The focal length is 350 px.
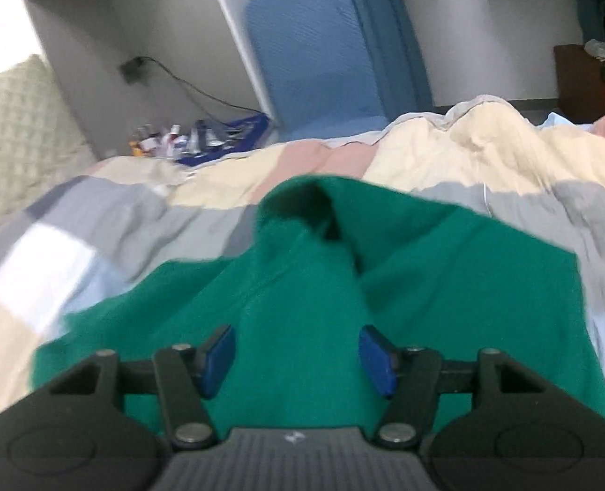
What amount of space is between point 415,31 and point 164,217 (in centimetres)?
201.9

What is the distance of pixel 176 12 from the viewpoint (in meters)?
1.07

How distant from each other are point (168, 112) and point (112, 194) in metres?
0.95

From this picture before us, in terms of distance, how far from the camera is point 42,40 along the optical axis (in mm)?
757

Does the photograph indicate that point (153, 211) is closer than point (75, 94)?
Yes

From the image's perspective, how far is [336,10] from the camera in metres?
1.04

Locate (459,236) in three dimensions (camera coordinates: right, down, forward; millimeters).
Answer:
(129, -8, 264)

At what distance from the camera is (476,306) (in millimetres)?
221

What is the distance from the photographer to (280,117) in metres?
1.35

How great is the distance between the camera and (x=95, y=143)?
1031mm

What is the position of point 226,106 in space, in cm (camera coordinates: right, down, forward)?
(-31.6, -58.4, 135.1)

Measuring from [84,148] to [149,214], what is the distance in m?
0.63

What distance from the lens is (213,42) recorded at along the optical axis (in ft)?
3.81

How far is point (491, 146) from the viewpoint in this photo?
40.2 cm

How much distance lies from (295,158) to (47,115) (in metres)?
0.81

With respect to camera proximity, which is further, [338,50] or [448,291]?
[338,50]

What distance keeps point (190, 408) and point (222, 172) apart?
621 millimetres

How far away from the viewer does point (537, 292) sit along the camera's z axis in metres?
0.20

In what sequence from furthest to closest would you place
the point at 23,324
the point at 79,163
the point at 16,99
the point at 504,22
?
the point at 504,22, the point at 79,163, the point at 16,99, the point at 23,324

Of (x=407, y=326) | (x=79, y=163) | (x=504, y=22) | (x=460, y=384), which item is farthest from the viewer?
(x=504, y=22)

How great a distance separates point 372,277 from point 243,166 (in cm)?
43.8

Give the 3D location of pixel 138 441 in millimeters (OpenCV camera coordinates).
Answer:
(-28, 34, 48)

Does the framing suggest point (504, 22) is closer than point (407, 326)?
No
